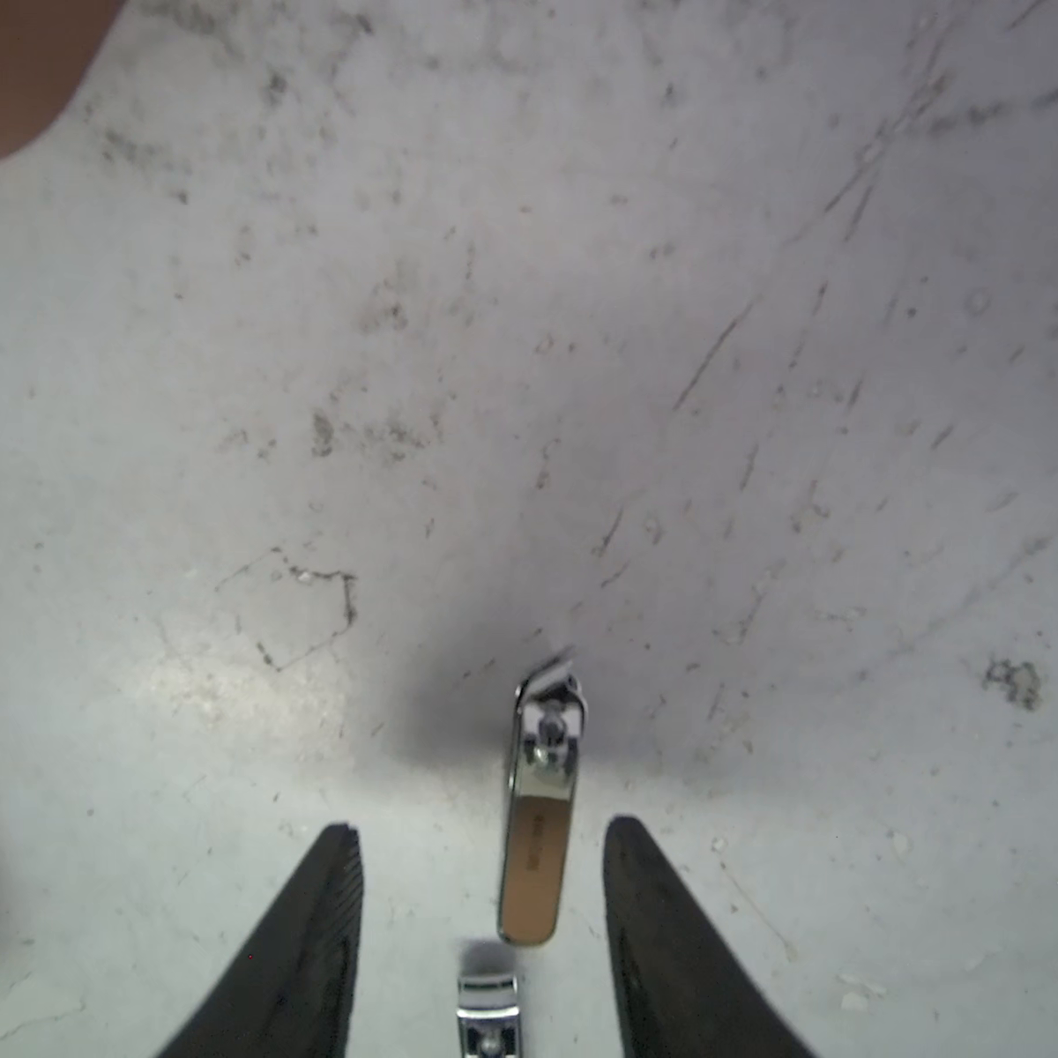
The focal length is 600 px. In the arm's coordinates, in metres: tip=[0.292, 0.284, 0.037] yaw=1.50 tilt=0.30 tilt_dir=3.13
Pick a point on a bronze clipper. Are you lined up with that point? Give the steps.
Bronze clipper: at (531, 823)
Spot straight below the gripper: (484, 775)
Error right in the image ≈ 0.009 m
Error up in the image ≈ -0.003 m
Image right, in the arm's axes = (cos(yaw), sin(yaw)) = (cos(1.50), sin(1.50)) = (0.071, 0.997)
Image up, in the arm's axes = (-sin(yaw), cos(yaw)) = (-0.997, 0.071)
Move = error right × image right + error up × image up = 0.009 × (0.071, 0.997) + (-0.003) × (-0.997, 0.071) = (0.004, 0.009) m
Target = tip + move = (0.292, 0.284) + (0.004, 0.009) = (0.296, 0.293) m
Length of the move = √(0.004² + 0.009²) = 0.010 m
Lined up (within 0.02 m)? 0.010 < 0.02, so yes
